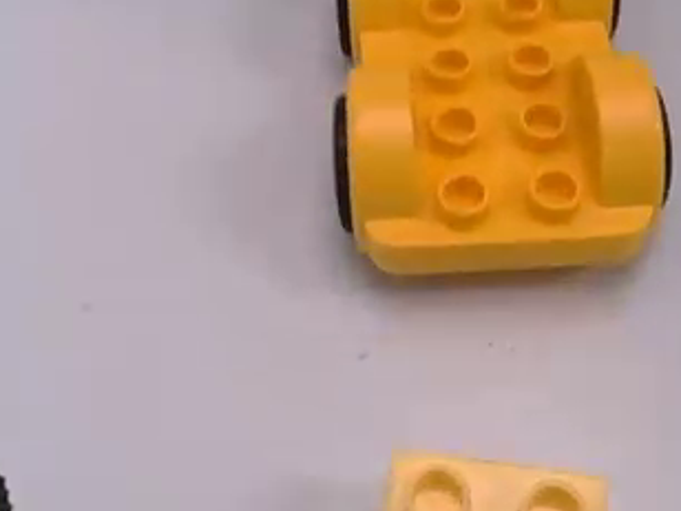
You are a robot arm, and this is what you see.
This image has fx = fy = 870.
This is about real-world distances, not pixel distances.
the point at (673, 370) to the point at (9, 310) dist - 126 millimetres
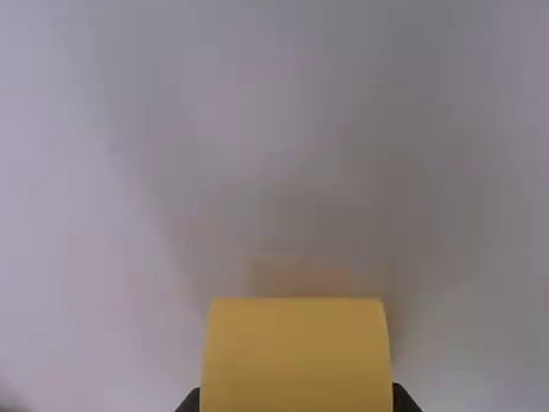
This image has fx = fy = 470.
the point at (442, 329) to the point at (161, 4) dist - 80 millimetres
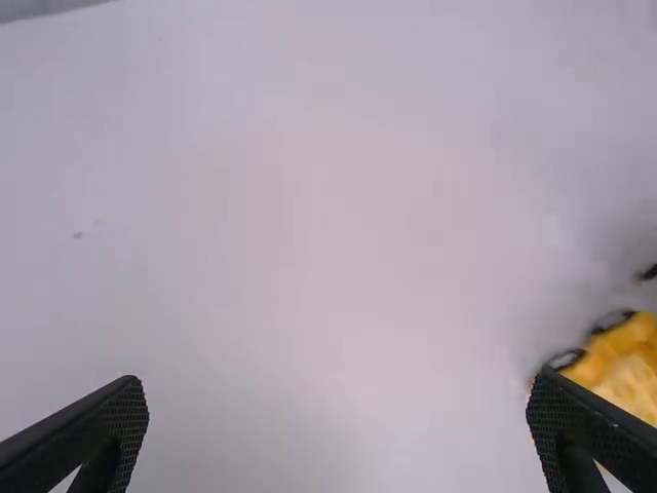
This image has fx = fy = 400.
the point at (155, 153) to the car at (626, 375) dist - 307 millimetres
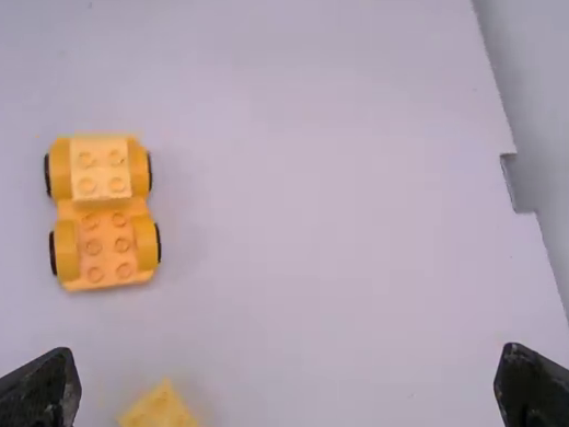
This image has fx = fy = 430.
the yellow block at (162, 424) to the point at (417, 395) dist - 198 millimetres
